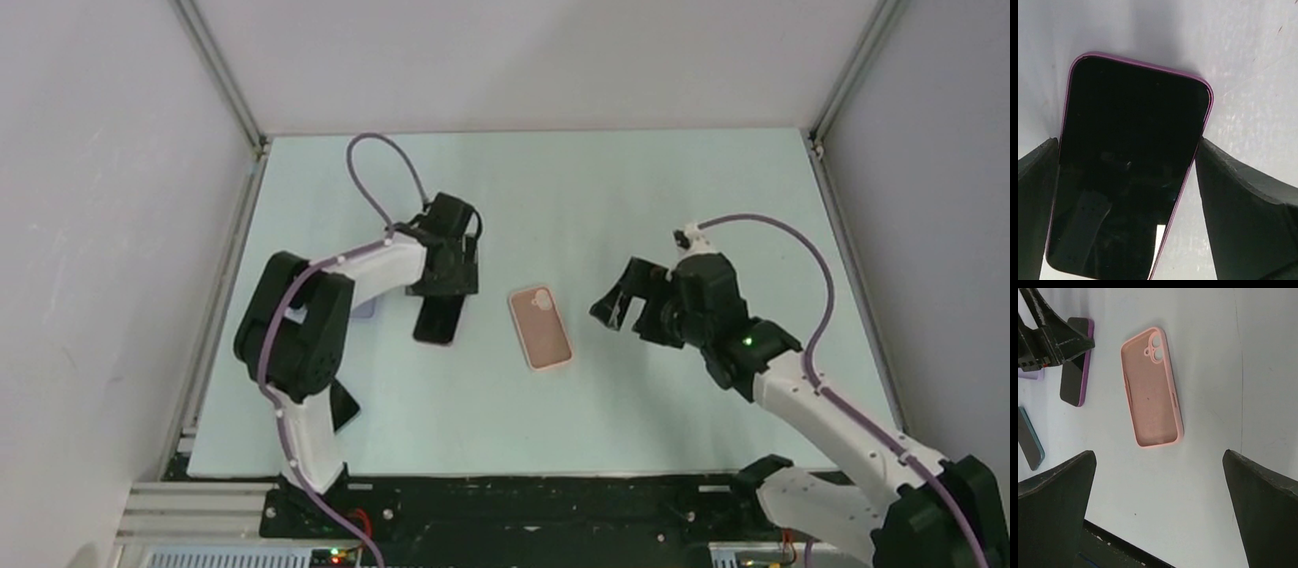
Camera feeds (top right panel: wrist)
1. What's the range from the camera to the phone @ x=1129, y=154?
a. 9.0 centimeters
b. 3.6 centimeters
c. 14.3 centimeters
d. 5.7 centimeters
c. 14.3 centimeters
